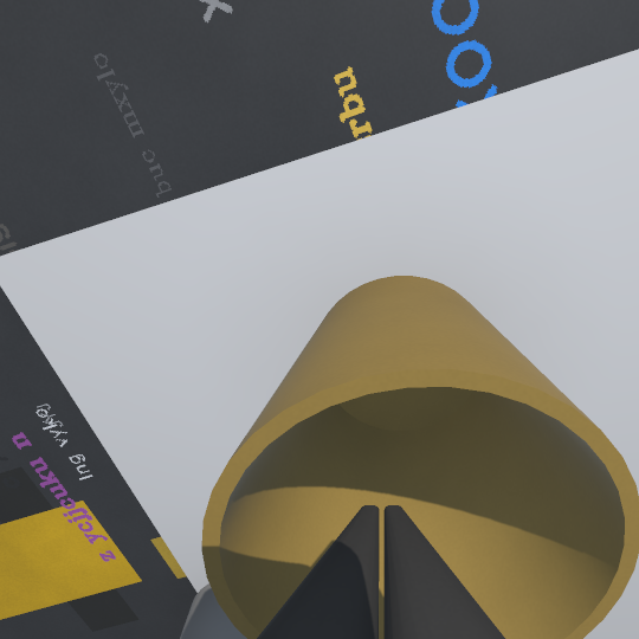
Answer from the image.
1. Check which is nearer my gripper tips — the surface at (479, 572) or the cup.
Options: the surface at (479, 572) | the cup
the surface at (479, 572)
